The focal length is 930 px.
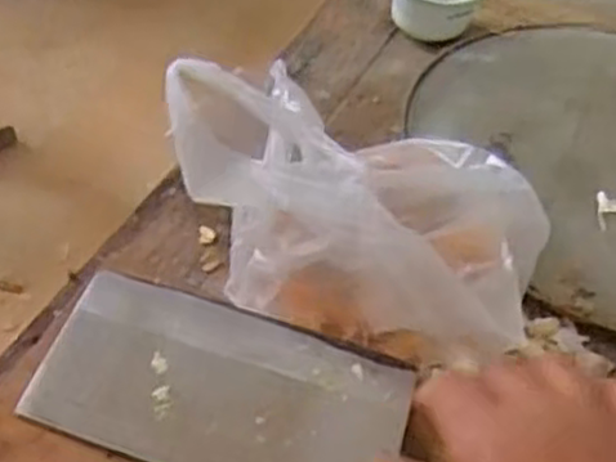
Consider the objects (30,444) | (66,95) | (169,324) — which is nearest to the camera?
(30,444)

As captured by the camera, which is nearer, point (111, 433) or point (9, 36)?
point (111, 433)

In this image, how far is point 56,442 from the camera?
46.5 centimetres

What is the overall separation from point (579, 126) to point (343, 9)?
9.59 inches

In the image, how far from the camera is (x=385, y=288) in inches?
20.08

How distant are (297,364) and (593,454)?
185mm

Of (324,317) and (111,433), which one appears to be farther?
(324,317)

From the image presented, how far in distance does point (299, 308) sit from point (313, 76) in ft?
0.97

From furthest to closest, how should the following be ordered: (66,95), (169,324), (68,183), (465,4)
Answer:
(66,95) → (68,183) → (465,4) → (169,324)

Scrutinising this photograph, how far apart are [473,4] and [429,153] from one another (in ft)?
0.78

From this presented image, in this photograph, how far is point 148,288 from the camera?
533mm

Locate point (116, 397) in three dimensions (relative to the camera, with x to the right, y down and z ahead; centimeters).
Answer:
(-10.0, 8.7, 48.4)

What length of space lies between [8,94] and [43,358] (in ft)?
3.32

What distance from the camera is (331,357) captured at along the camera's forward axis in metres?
0.51

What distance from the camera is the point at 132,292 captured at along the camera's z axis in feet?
1.74

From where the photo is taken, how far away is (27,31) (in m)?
1.58

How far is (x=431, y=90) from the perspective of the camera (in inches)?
28.73

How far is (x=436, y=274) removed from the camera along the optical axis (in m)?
0.49

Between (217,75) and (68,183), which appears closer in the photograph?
(217,75)

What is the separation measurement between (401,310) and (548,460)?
171 millimetres

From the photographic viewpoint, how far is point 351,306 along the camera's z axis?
52.1 cm

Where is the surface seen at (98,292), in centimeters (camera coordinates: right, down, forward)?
(-12.0, 3.6, 52.9)

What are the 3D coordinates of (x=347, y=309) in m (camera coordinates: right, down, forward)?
(0.022, 0.044, 0.522)
